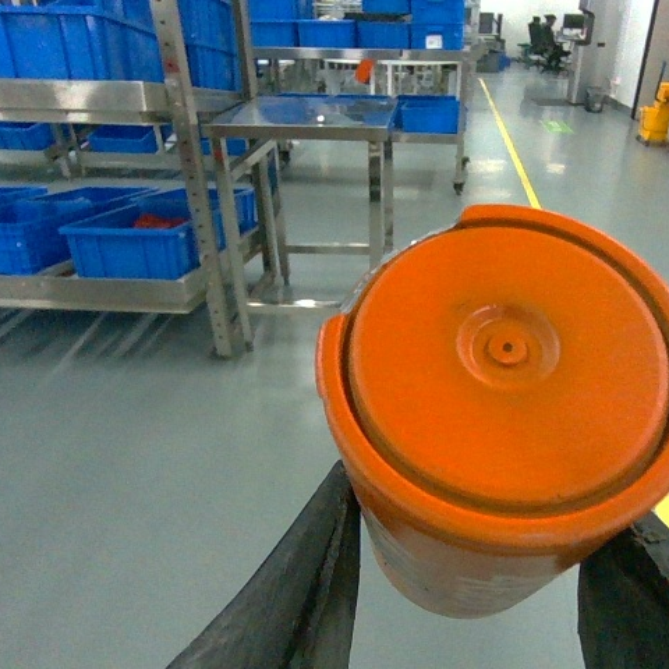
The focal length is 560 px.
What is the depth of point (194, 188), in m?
1.638
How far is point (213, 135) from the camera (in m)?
1.619
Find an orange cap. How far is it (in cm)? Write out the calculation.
Location: (513, 377)
Endpoints: (371, 481), (668, 289)
Size in pixels = √((668 − 371)² + (481 − 289)²) = 354 px
Physical size ≈ 4.3 cm
Depth = focal length × physical size ÷ size in pixels = 560 × 4.3 ÷ 354 = 6.8 cm
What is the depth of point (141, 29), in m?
1.519
